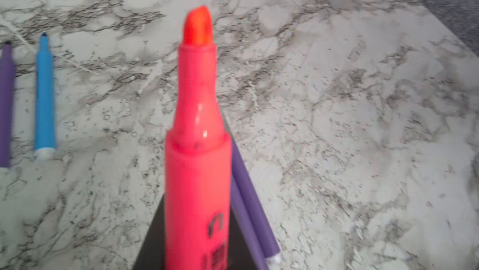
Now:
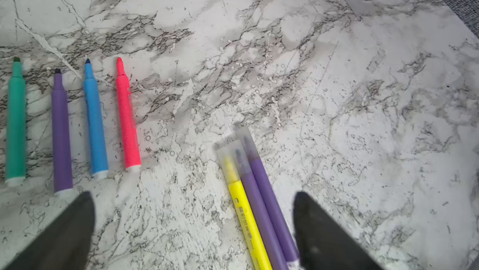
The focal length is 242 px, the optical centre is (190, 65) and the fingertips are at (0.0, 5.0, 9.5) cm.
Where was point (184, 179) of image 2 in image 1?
[147, 163]
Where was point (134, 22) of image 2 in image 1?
[101, 2]
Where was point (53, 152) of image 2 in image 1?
out of view
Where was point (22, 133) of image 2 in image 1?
out of view
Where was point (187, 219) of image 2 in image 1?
[147, 208]
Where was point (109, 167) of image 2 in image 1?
[58, 147]
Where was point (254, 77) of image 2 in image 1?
[230, 60]
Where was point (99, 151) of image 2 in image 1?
[45, 129]
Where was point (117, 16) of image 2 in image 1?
out of view
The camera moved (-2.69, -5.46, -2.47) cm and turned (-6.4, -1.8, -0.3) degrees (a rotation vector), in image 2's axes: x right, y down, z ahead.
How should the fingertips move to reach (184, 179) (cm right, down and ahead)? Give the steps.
Same point in image 1: (147, 163)
Lens distortion: small
Without the rotation = (147, 163) rotated by (6.4, 1.8, 0.3) degrees = (156, 132)
Parallax in y = 132 - 179 = -47 px
Pixels from centre = 132 - 65 = 67 px
Depth = (focal length × move down - pixels from centre × move ahead) / parallax = (242 × (-5.46) - 67 × (-2.47)) / (-47) = (-1321.32 - (-165.49)) / (-47) = -1155.83 / (-47) = 24.6 cm
Right of the camera ≈ -0.6 cm
Down from the camera ≈ 10.9 cm
Offset = (right, down, depth) - fingertips = (-0.6, 10.9, 24.6) - (0.0, 5.0, 9.5) = (-0.6, 5.9, 15.1) cm
Would closing now pinch that exact spot? no
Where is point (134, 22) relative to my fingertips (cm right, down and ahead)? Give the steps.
Same point in image 1: (101, 2)
Lens distortion: small
Without the rotation = (101, 2) rotated by (6.4, 1.8, 0.3) degrees = (107, -27)
Parallax in y = -27 - 22 = -49 px
Pixels from centre = -27 - 65 = -92 px
Depth = (focal length × move down - pixels from centre × move ahead) / parallax = (242 × (-5.46) - (-92) × (-2.47)) / (-49) = (-1321.32 - 227.24) / (-49) = -1548.56 / (-49) = 31.6 cm
Right of the camera ≈ -7.4 cm
Down from the camera ≈ -5.2 cm
Offset = (right, down, depth) - fingertips = (-7.4, -5.2, 31.6) - (0.0, 5.0, 9.5) = (-7.4, -10.2, 22.1) cm
Would closing now pinch that exact spot? no
